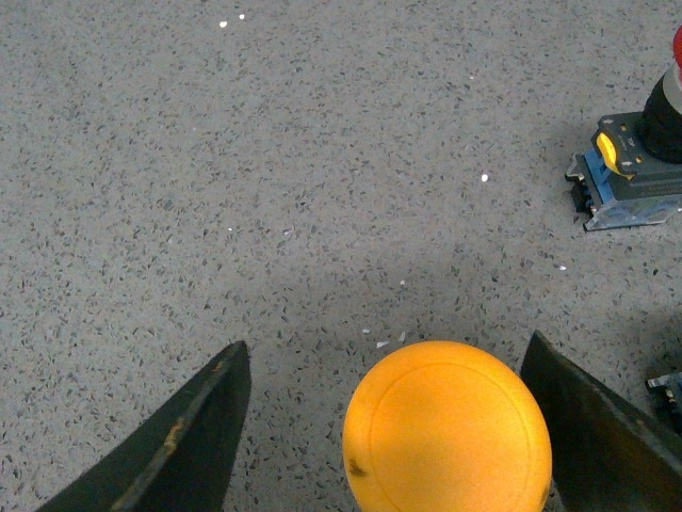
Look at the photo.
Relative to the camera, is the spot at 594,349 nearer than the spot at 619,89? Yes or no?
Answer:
yes
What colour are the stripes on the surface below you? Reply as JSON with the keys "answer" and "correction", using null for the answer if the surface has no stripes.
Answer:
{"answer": null, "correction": "The surface is not striped; it is grey with small speckles."}
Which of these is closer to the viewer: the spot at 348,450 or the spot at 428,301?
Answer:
the spot at 348,450
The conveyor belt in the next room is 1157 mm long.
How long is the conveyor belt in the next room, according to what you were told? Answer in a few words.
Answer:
1157 mm
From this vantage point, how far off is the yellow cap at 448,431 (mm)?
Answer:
75 millimetres
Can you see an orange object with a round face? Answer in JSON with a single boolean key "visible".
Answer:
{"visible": true}
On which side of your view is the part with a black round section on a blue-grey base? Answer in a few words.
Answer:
On the right side
